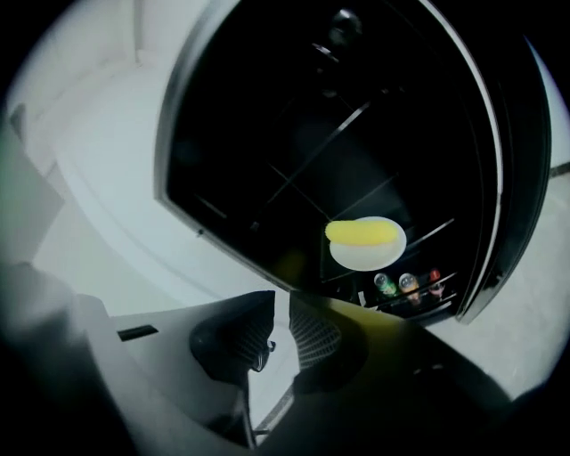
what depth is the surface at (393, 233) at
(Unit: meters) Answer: 0.204 m.
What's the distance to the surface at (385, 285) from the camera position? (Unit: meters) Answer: The camera is 0.415 m from the surface at (385, 285).
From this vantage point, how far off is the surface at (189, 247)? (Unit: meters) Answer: Looks like 0.508 m.
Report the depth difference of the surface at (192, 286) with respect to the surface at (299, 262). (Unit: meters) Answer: The surface at (192, 286) is 0.214 m farther back.
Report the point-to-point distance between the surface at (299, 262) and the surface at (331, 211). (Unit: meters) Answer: The distance is about 0.228 m.
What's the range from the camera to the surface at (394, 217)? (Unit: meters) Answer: Estimated at 0.382 m.
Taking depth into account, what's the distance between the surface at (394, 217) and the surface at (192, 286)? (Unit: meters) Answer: roughly 0.845 m
